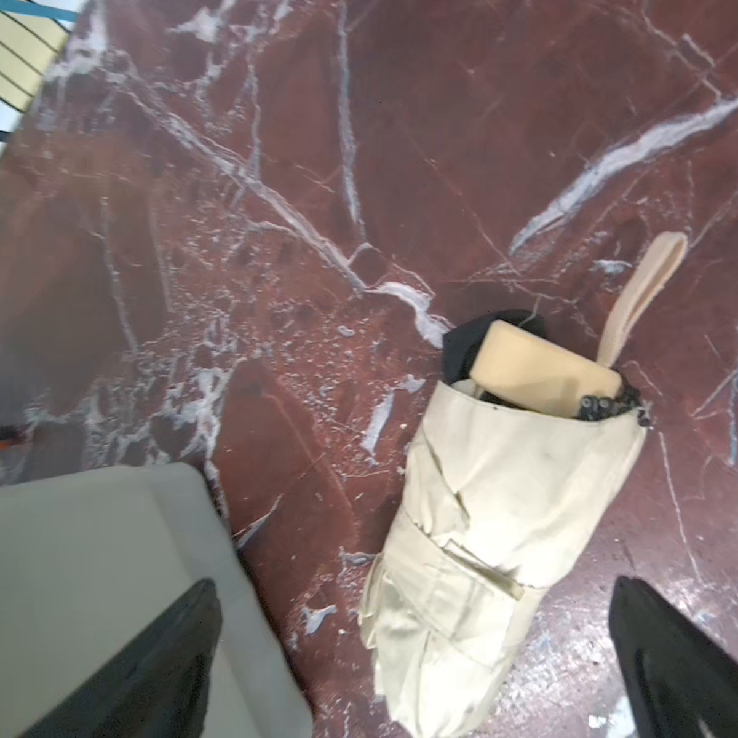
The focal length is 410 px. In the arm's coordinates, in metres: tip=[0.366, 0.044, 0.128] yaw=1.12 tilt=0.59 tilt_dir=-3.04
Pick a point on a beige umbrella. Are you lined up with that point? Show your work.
Beige umbrella: at (489, 531)
Going straight down, the gripper lands at: (475, 516)
Offset right in the picture ≈ 0.005 m
Offset up in the picture ≈ -0.004 m
Picture right, in the arm's axes = (cos(yaw), sin(yaw)) = (cos(1.12), sin(1.12)) = (0.436, 0.900)
Picture up, in the arm's axes = (-sin(yaw), cos(yaw)) = (-0.900, 0.436)
Move = offset right * picture right + offset up * picture up = 0.005 * (0.436, 0.900) + (-0.004) * (-0.900, 0.436) = (0.006, 0.003) m
Target = tip + move = (0.366, 0.044) + (0.006, 0.003) = (0.372, 0.047) m
Length of the move = sqrt(0.006^2 + 0.003^2) = 0.007 m
Lined up (within 0.02 m)? 0.007 < 0.02, so yes
